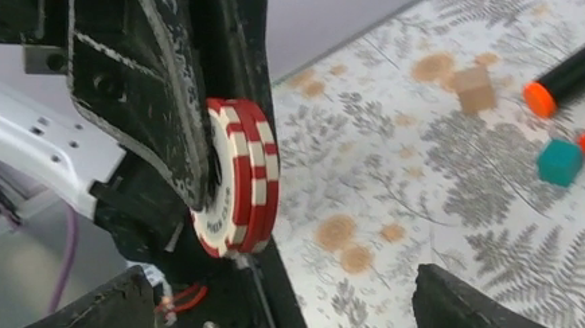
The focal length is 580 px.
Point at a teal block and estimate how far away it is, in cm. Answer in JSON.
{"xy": [560, 159], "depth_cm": 44.8}
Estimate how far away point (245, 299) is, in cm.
52.6
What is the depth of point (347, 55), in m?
0.700
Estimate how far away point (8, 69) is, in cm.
70.6
